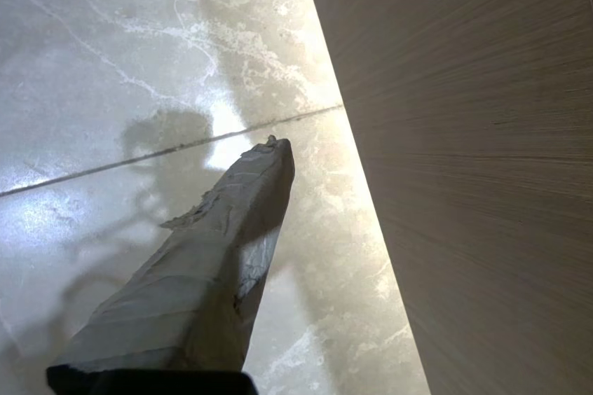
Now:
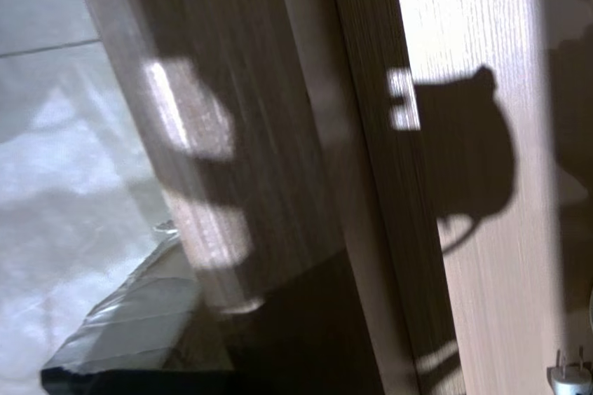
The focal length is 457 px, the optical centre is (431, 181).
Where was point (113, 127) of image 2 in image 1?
out of view
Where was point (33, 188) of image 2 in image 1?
out of view
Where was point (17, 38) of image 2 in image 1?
out of view
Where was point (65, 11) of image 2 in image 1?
out of view
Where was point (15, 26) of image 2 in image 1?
out of view
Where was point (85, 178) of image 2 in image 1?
out of view
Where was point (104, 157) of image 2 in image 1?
out of view
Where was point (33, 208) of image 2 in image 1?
out of view
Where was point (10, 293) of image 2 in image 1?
out of view
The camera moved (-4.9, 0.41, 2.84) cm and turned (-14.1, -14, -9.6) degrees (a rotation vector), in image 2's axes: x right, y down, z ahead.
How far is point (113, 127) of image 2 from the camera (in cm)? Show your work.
Match in image 1: out of view, so can't triangulate
Depth: about 46.7 cm
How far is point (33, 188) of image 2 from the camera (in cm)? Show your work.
Match in image 1: out of view, so can't triangulate
Depth: about 47.8 cm
